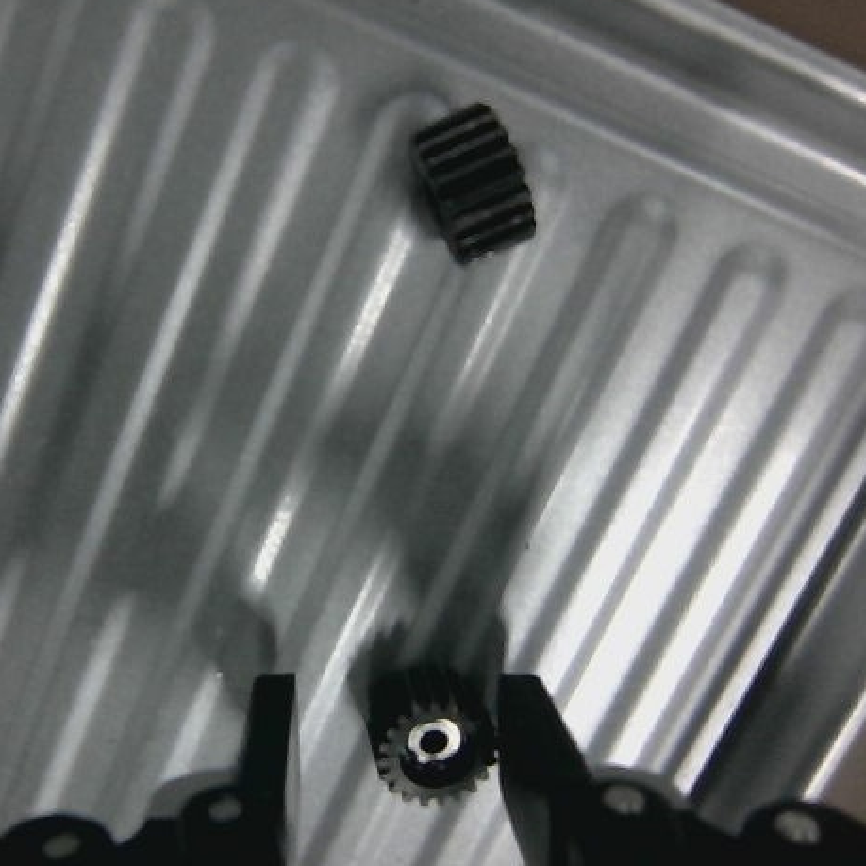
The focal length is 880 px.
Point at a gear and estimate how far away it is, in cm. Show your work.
Pixel: (431, 725)
Endpoints: (372, 747), (490, 721)
Size in pixels = √((490 - 372)² + (747 - 721)²) = 121 px
Real size ≈ 2.1 cm
Distance = focal length · real size / size in pixels = 880 · 2.1 / 121 = 15.3 cm
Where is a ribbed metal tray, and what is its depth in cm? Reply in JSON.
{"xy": [153, 417], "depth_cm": 14.8}
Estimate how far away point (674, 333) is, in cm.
14.6
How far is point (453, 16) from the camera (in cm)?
13.5
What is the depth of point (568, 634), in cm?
15.8
